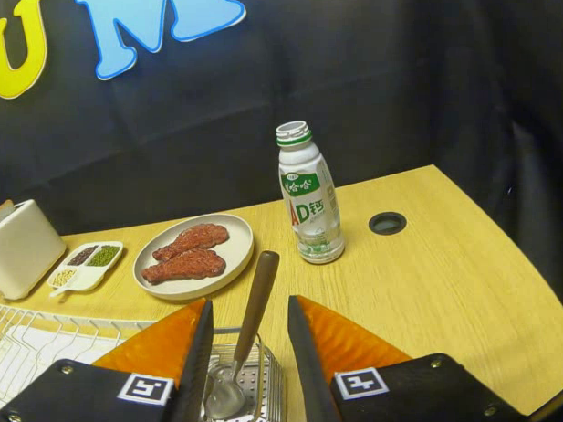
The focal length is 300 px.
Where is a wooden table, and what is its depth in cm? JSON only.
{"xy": [459, 299], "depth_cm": 22.4}
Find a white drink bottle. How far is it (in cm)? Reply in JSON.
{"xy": [309, 194], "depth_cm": 30.8}
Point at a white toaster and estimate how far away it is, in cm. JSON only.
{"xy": [14, 249], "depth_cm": 47.2}
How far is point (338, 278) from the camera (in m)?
0.325
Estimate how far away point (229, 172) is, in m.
0.598
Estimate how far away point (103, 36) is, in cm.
51.9
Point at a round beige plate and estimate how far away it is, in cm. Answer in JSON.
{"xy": [236, 247], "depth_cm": 44.5}
